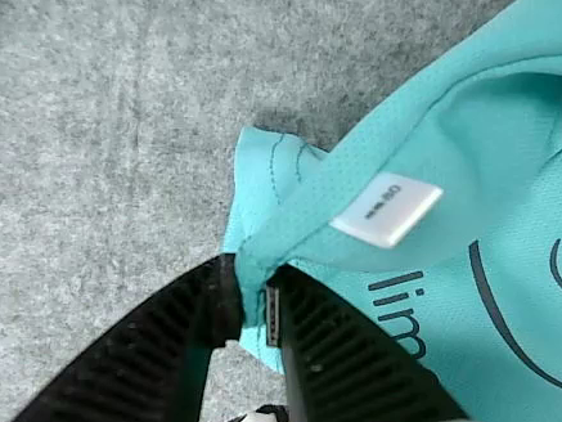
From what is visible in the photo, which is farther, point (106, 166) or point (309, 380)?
point (106, 166)

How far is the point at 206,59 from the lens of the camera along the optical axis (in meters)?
0.17

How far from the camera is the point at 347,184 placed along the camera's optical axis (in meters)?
0.13

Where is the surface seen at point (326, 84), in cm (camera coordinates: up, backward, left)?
(3.8, -17.5, -1.4)

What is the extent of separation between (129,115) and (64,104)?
0.02 meters

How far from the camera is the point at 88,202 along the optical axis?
0.19 metres

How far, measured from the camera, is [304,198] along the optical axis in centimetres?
13.2

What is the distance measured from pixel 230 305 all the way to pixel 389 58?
0.09m

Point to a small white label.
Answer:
(385, 210)

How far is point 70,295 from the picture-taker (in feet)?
0.66

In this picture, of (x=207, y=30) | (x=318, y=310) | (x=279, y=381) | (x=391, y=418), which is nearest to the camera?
(x=391, y=418)

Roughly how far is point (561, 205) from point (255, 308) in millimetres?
98

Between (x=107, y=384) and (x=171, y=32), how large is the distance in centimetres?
11.1

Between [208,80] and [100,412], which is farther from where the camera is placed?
[208,80]

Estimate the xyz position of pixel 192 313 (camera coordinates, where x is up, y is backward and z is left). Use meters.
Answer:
(-0.019, -0.112, 0.017)

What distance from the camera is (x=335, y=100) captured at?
177 mm

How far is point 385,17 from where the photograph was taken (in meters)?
0.17

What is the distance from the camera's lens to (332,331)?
0.11m
